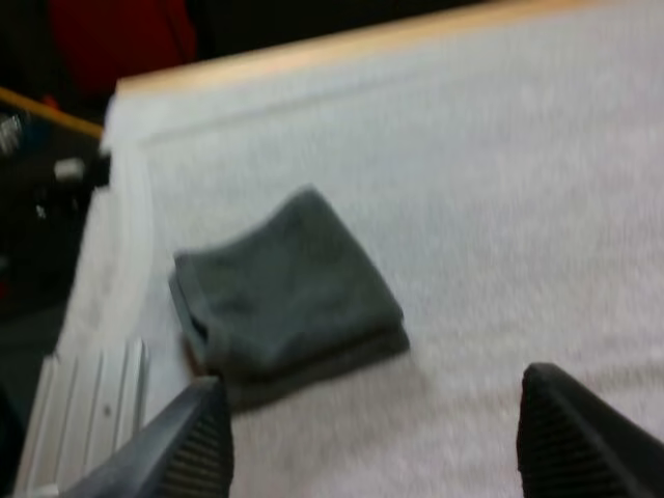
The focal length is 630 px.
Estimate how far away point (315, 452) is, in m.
0.420
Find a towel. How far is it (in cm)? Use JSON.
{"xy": [285, 296], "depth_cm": 47.7}
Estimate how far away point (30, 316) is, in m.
0.987
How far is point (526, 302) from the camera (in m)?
0.479
